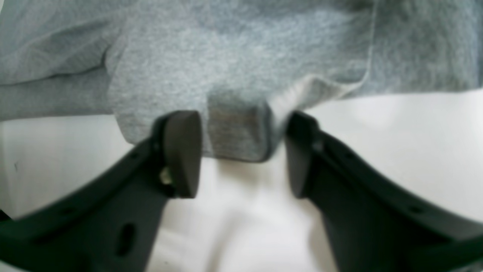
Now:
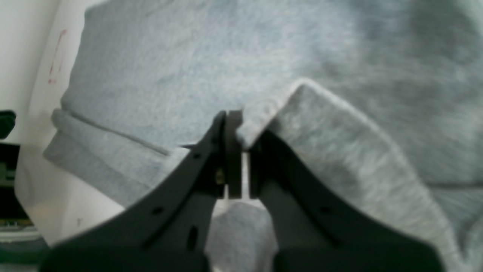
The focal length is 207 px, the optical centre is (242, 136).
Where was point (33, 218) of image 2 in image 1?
out of view
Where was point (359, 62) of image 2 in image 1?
out of view
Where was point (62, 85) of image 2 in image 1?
out of view
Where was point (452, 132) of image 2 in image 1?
out of view
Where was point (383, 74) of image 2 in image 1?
out of view
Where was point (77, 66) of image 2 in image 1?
out of view
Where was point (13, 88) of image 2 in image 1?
out of view
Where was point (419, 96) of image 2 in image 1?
out of view
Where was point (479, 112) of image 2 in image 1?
out of view
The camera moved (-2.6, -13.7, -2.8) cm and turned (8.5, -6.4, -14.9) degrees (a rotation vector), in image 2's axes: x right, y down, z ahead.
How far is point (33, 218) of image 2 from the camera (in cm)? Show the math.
In image 1: out of view, so can't triangulate
Depth by eye: about 45.7 cm
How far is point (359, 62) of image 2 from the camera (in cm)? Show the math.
In image 1: out of view, so can't triangulate
Depth by eye: about 16.2 cm
